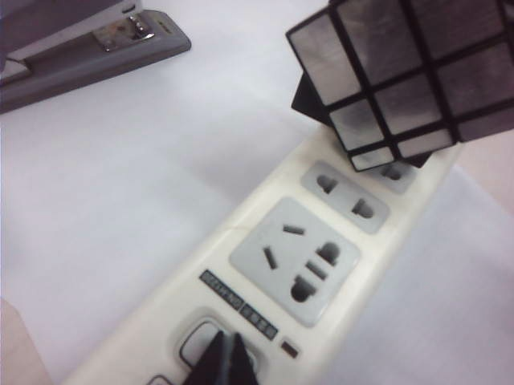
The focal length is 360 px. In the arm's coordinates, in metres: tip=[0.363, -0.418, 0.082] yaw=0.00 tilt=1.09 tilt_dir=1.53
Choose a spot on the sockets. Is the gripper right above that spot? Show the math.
Sockets: at (296, 260)
Where the gripper would land: (224, 367)
Error right in the picture ≈ 0.021 m
Error up in the picture ≈ 0.028 m
Picture right, in the arm's axes = (cos(yaw), sin(yaw)) = (cos(0.00), sin(0.00)) = (1.000, 0.000)
Picture up, in the arm's axes = (-sin(yaw), cos(yaw)) = (0.000, 1.000)
Move = error right × picture right + error up × picture up = 0.021 × (1.000, 0.000) + 0.028 × (0.000, 1.000) = (0.021, 0.028) m
Goal = tip + move = (0.363, -0.418) + (0.021, 0.028) = (0.384, -0.390) m
Length of the move = √(0.021² + 0.028²) = 0.035 m
Lined up (within 0.02 m)? 0.035 ≥ 0.02, so no
